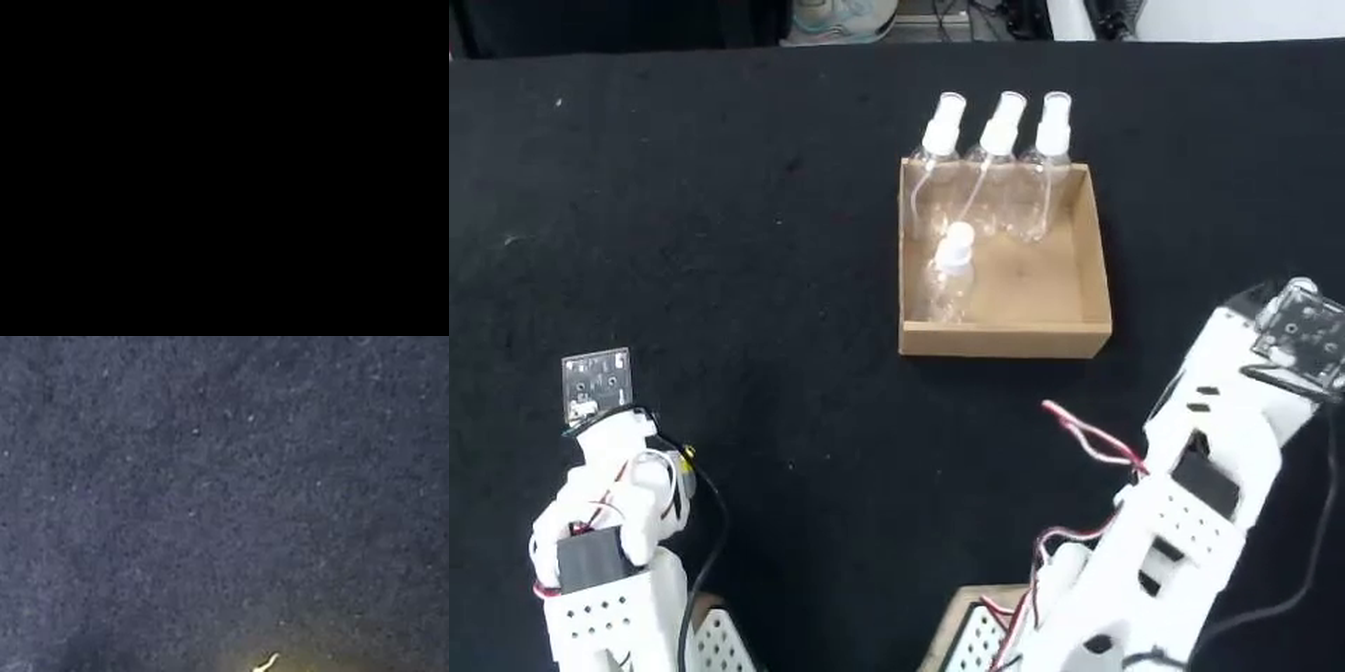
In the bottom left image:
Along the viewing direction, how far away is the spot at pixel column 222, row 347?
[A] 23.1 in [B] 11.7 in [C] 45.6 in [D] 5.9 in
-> D
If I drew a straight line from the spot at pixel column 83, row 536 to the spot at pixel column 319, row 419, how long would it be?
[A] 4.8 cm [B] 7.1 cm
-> A
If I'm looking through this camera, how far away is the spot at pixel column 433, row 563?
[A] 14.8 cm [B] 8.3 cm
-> A
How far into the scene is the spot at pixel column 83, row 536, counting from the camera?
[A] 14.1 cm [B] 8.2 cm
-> A
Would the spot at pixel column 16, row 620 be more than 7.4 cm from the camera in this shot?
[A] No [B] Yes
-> B
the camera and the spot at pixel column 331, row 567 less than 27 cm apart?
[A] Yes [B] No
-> A
